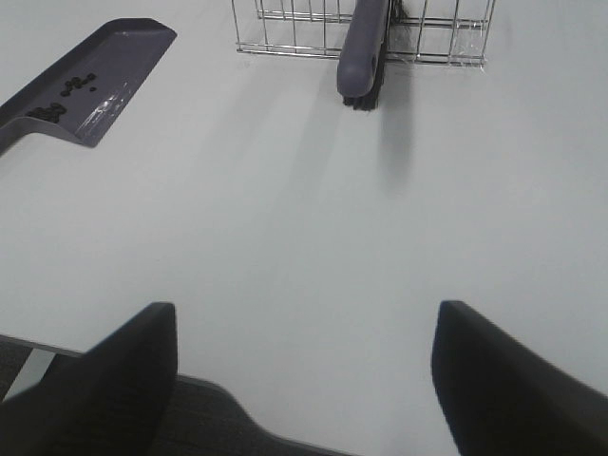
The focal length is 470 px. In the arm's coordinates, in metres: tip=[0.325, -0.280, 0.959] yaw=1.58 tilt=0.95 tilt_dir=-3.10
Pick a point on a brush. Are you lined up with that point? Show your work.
Brush: at (366, 48)
Spot straight below the gripper: (310, 452)
Error right in the picture ≈ 0.044 m
Error up in the picture ≈ 0.252 m
Picture right, in the arm's axes = (cos(yaw), sin(yaw)) = (cos(1.58), sin(1.58)) = (-0.009, 1.000)
Picture up, in the arm's axes = (-sin(yaw), cos(yaw)) = (-1.000, -0.009)
Move = error right × picture right + error up × picture up = 0.044 × (-0.009, 1.000) + 0.252 × (-1.000, -0.009) = (-0.252, 0.042) m
Goal = tip + move = (0.325, -0.280) + (-0.252, 0.042) = (0.073, -0.238) m
Length of the move = √((-0.252)² + 0.042²) = 0.255 m
Lined up (within 0.02 m)? 0.255 ≥ 0.02, so no
